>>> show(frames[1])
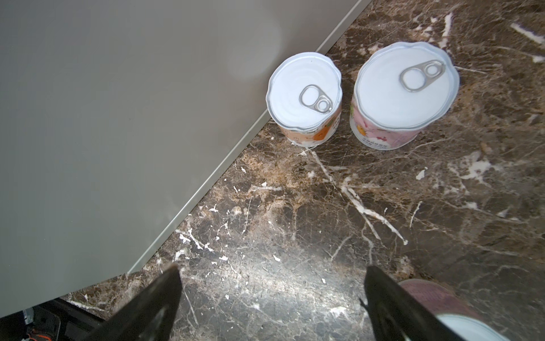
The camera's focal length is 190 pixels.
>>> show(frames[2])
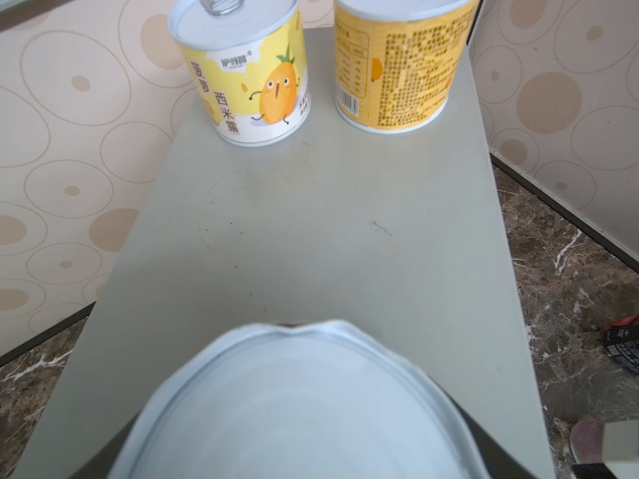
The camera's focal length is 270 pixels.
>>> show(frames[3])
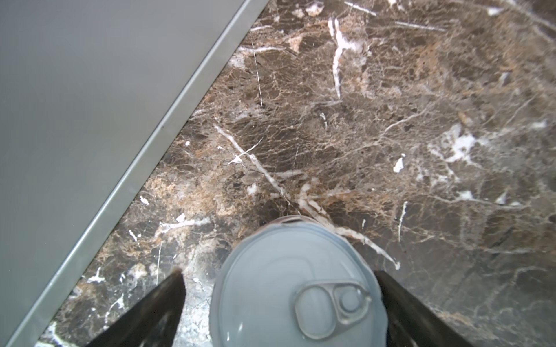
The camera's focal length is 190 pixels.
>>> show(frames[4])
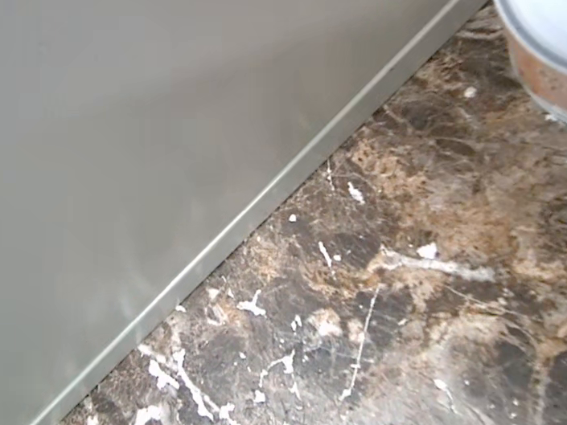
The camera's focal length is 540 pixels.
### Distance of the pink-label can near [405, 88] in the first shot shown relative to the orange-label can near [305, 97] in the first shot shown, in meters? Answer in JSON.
{"result_m": 0.083}

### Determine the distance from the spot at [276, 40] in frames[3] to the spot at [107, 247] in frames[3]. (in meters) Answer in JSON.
{"result_m": 0.218}

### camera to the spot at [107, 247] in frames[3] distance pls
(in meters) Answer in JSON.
{"result_m": 0.159}

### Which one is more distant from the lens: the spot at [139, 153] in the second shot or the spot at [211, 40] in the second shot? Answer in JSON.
{"result": "spot at [139, 153] in the second shot"}

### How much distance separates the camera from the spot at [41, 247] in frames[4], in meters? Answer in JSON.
{"result_m": 0.160}

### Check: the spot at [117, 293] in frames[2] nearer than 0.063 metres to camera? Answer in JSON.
{"result": false}

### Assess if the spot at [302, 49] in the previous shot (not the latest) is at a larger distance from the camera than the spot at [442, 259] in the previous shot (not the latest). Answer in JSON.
{"result": true}

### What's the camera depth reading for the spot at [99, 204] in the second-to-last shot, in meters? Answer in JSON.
{"result_m": 0.141}

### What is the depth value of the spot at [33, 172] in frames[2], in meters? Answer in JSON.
{"result_m": 0.339}

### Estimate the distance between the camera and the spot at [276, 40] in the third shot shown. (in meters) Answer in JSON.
{"result_m": 0.174}

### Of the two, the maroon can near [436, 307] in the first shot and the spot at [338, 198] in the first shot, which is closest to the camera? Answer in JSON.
{"result": "maroon can near [436, 307] in the first shot"}

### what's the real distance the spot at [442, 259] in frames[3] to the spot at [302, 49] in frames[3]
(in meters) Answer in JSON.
{"result_m": 0.185}

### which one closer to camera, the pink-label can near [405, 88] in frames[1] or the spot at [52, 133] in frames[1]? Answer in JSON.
{"result": "spot at [52, 133] in frames[1]"}

